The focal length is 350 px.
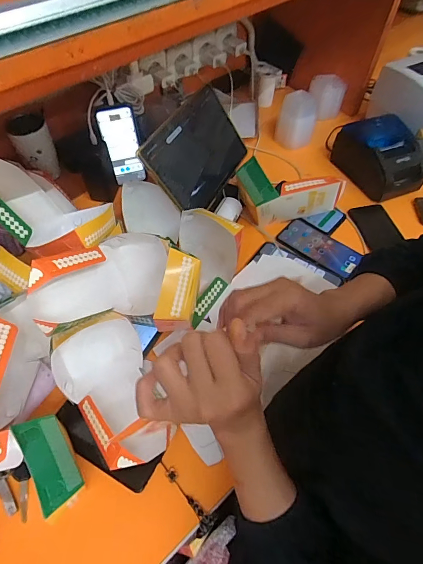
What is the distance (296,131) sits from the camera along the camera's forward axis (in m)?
0.831

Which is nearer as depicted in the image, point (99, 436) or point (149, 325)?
point (99, 436)

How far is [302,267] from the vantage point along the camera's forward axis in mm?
650

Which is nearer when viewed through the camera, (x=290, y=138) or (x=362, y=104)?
(x=290, y=138)

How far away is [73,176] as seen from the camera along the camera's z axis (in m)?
0.825

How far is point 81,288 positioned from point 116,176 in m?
0.343

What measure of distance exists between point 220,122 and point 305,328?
57.6cm

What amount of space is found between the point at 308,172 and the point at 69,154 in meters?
0.566

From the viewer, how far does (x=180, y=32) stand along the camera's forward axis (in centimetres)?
43.4

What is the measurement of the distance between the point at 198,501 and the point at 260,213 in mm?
486

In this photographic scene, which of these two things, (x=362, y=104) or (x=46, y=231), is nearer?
(x=46, y=231)

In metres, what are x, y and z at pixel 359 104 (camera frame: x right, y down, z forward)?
(0.432, -0.518, 1.022)

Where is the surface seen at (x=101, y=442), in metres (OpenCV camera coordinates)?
(-0.148, 0.215, 0.469)

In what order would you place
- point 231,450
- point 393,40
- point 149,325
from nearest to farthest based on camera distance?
point 231,450 → point 149,325 → point 393,40

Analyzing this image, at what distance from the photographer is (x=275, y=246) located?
69.4 centimetres

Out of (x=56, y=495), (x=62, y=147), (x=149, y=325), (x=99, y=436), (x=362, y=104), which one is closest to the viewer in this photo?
(x=56, y=495)

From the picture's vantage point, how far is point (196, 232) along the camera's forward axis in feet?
2.128

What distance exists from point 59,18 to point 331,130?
0.772 m

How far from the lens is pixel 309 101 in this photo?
0.828 m

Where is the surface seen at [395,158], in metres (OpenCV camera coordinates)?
(0.385, -0.259, 0.735)

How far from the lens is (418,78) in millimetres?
734

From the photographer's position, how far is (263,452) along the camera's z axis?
0.949ft

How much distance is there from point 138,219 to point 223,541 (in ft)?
2.559
